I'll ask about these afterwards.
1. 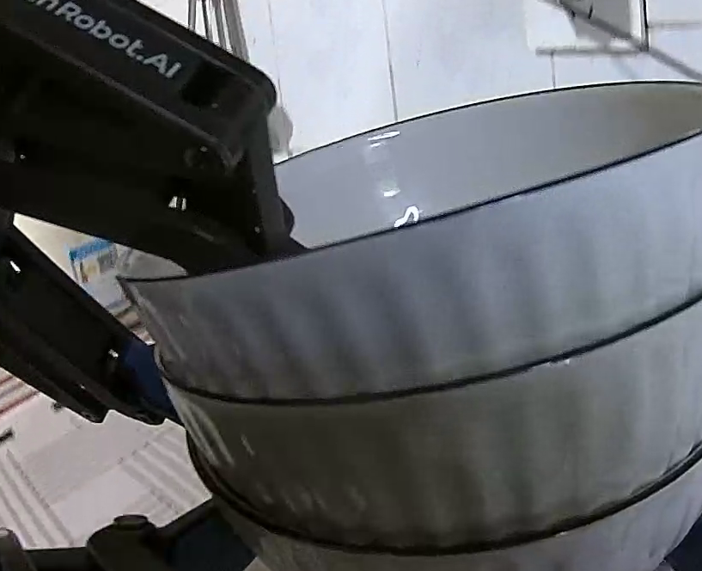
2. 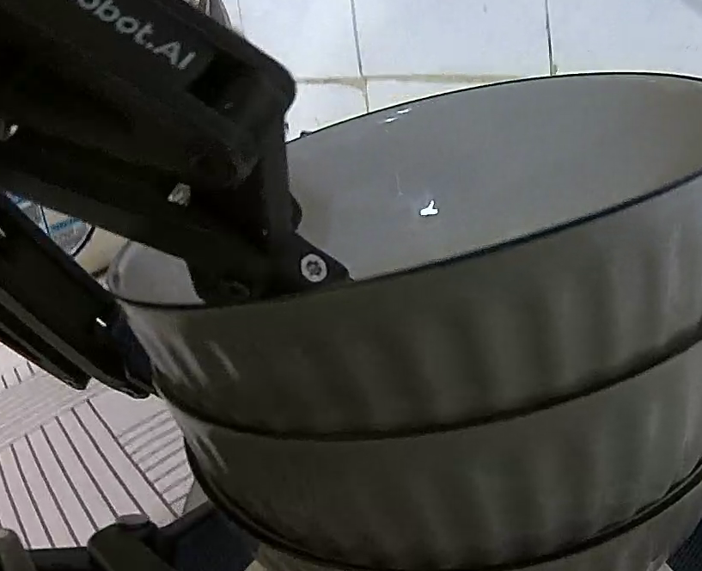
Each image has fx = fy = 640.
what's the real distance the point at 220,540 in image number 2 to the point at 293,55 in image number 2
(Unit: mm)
Around 432 mm.
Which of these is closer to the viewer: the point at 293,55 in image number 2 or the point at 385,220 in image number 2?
The point at 385,220 in image number 2.
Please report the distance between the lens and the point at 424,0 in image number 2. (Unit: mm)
Around 355 mm.
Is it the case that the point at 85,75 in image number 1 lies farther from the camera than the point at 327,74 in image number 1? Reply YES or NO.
NO.
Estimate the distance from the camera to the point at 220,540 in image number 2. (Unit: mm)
Around 105 mm.
